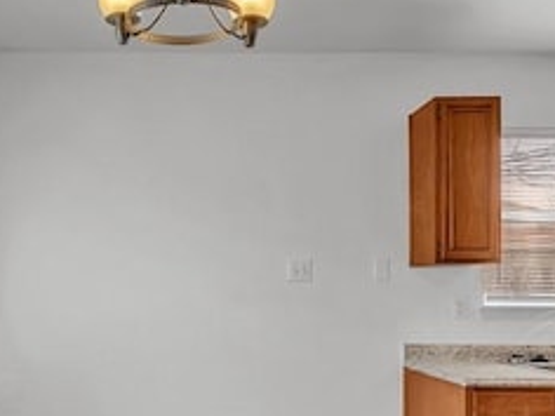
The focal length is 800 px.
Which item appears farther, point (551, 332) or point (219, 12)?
point (551, 332)

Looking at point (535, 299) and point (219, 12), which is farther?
point (535, 299)

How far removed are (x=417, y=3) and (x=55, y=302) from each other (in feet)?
7.47

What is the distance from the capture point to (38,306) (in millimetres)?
4147

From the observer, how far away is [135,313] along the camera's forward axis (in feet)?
13.9

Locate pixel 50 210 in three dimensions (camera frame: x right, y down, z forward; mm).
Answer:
(-1223, 9, 4218)

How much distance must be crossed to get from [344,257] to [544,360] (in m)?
1.18

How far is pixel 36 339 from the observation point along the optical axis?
4.12 metres

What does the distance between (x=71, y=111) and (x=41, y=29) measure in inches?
20.3

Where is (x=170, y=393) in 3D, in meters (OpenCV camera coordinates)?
(-0.57, 1.00, 4.19)

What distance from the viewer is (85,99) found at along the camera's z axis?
431 centimetres

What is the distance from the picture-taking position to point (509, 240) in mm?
4575

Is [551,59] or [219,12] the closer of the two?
[219,12]

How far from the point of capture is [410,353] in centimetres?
441

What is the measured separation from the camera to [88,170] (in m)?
4.27

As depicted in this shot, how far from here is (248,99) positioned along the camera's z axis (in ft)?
14.6

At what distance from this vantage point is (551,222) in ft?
15.2

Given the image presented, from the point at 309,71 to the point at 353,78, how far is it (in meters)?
0.24

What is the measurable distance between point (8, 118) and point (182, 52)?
0.99 metres

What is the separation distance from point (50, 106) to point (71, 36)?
0.44 meters

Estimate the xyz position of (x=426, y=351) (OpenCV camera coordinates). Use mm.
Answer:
(791, 784, 4424)
